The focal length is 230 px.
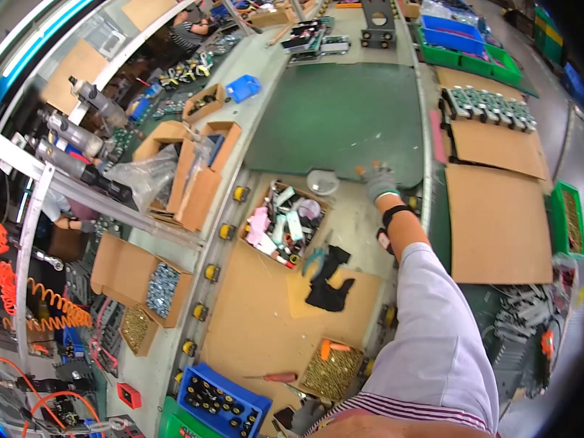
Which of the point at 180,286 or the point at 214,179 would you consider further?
the point at 214,179

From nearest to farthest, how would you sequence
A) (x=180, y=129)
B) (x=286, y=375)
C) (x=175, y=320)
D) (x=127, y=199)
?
(x=127, y=199) → (x=286, y=375) → (x=175, y=320) → (x=180, y=129)

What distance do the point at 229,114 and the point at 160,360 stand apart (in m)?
1.066

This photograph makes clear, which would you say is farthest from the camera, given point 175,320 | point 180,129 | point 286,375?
point 180,129

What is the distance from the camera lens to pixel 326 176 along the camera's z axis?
0.730 m

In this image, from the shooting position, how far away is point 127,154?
1.227 metres

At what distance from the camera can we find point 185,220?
1.986ft

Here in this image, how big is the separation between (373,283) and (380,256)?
0.081 metres

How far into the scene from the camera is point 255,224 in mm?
708

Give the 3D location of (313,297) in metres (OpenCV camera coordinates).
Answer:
(0.063, 0.217, 0.599)

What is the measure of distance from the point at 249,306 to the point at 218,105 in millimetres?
894

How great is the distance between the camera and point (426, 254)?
294mm

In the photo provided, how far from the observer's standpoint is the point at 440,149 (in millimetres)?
555

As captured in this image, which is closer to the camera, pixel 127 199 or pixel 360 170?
pixel 127 199

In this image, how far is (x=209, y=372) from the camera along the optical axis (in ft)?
1.887

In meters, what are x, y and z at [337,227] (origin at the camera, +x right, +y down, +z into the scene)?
(0.135, 0.026, 0.659)

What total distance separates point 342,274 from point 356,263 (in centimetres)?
5.0

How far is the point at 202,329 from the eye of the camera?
0.665 m

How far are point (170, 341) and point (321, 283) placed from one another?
55.6cm

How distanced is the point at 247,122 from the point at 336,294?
0.728 m

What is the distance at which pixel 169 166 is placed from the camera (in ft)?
1.758

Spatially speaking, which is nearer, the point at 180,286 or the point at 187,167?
the point at 187,167

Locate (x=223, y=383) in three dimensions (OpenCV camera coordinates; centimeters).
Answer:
(-20.1, 51.9, 53.9)
